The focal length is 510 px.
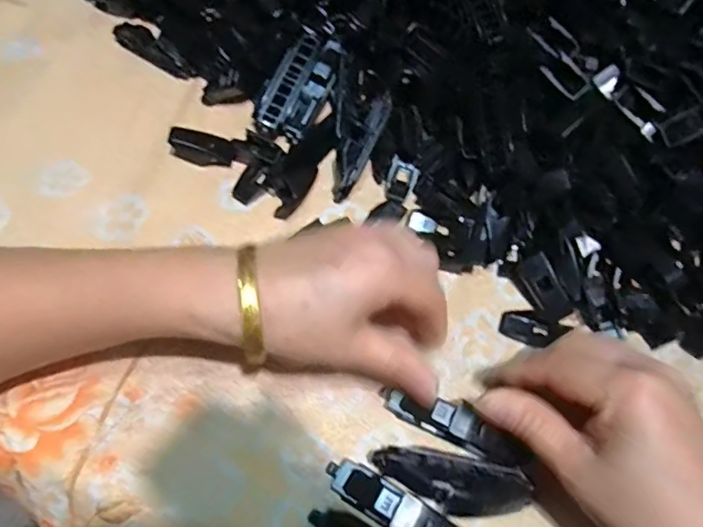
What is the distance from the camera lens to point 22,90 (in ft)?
1.241

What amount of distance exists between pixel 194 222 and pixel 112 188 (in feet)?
0.202

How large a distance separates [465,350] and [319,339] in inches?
4.22

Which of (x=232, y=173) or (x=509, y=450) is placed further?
(x=232, y=173)

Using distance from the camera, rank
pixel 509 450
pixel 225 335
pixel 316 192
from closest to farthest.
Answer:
1. pixel 225 335
2. pixel 509 450
3. pixel 316 192

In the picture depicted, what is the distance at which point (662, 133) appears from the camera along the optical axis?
0.326 metres

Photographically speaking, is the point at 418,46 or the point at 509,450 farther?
the point at 418,46

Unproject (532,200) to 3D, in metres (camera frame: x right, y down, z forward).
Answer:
(0.111, -0.039, 0.307)

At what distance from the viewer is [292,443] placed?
27.1 centimetres

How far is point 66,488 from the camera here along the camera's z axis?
0.260 meters

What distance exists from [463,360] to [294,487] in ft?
0.380

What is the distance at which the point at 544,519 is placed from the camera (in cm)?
25.2

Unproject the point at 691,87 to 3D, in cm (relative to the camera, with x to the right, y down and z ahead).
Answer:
(23.0, -11.9, 33.4)

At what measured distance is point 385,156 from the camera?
35.1 centimetres

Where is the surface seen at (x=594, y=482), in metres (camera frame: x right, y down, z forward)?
(0.101, 0.091, 0.208)

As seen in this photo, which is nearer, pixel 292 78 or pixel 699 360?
pixel 699 360

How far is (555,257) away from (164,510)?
256mm

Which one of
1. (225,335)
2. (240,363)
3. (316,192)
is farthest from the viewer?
(316,192)

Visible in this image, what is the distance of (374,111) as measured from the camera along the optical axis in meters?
0.339

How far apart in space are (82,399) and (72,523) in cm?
6.0

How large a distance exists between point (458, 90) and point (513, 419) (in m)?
0.221

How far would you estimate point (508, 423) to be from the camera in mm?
236

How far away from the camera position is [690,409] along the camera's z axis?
0.213 m
